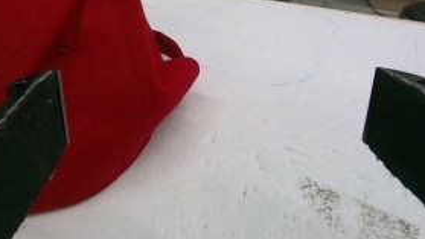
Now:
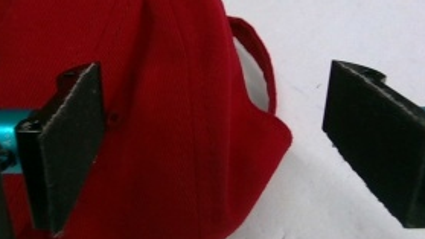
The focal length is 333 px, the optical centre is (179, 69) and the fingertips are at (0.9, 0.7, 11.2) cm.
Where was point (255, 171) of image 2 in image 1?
[179, 81]
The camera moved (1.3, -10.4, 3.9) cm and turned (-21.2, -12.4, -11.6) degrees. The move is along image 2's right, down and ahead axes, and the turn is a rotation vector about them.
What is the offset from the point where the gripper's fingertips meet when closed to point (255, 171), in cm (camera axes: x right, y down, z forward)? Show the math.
Same point in image 1: (179, 81)
Lens distortion: small
With the camera's turn undone = (179, 81) rotated by (21.2, 12.4, 11.6) degrees = (265, -40)
Shift in y = -40 - 171 = -211 px
Pixels from centre = -40 - 69 = -109 px
Depth = (focal length * move down - pixels from centre * move ahead) / shift = (333 * (-10.4) - (-109) * 3.9) / (-211) = (-3463.2 - (-425.1)) / (-211) = -3038.1 / (-211) = 14.4 cm
Right of the camera = (x - centre x) * depth / focal length = (255 - 179) * 14.4 / 333 = 3.3 cm
Down from the camera = (y - centre y) * depth / focal length = (171 - 69) * 14.4 / 333 = 4.4 cm
Offset = (right, down, depth) - fingertips = (3.3, 4.4, 14.4) - (0.9, 0.7, 11.2) = (2.4, 3.7, 3.2) cm
Between the fingers? no
